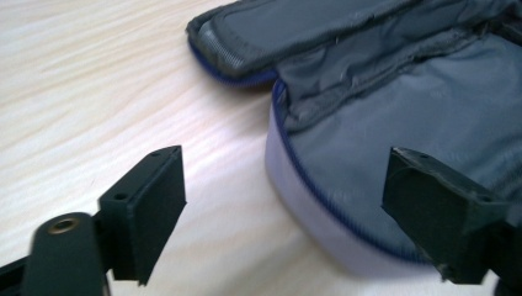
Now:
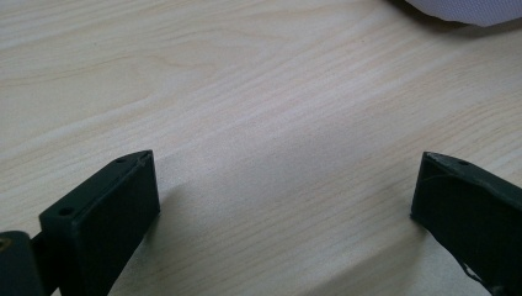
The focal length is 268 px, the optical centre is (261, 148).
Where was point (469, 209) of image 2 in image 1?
on the gripper
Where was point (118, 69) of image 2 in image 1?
out of view
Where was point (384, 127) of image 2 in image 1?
out of view
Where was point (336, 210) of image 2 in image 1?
out of view
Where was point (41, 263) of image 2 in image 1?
on the gripper
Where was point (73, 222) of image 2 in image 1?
on the gripper
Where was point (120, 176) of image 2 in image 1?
on the gripper
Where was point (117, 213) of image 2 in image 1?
on the gripper
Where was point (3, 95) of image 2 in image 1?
out of view
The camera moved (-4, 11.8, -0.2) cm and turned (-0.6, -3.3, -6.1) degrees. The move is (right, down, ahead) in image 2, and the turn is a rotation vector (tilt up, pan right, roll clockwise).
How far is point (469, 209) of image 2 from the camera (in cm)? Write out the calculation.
Same point in image 1: it moves with the camera, so can't triangulate
Depth ~ 6.9 cm
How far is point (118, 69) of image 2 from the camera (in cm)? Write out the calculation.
Same point in image 1: out of view, so can't triangulate
Depth ~ 13.2 cm
